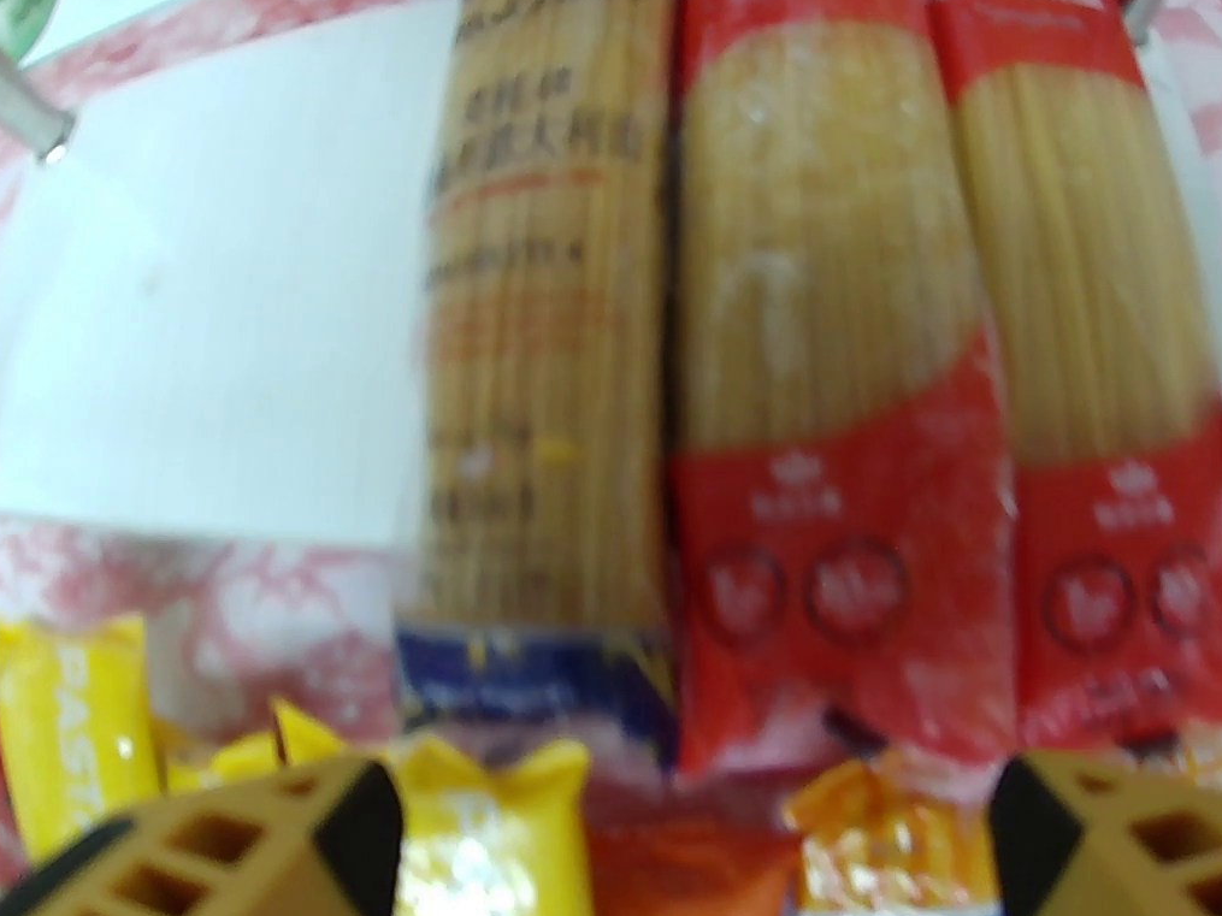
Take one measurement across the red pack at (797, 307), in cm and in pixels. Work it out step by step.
Actual size ≈ 7.0 cm
Edges: (676, 310), (984, 304)
Apparent size = sqrt((984 - 676)^2 + (310 - 304)^2) = 308 px
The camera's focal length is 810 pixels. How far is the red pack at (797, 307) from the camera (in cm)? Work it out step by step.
Distance = focal length * actual size / apparent size = 810 * 7.0 / 308 = 18.4 cm
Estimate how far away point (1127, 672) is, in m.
0.150
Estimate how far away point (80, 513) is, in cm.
21.7
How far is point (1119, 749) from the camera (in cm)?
15.5
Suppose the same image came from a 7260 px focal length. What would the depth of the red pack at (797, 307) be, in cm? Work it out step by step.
Distance = focal length * actual size / apparent size = 7260 * 7.0 / 308 = 165.0 cm
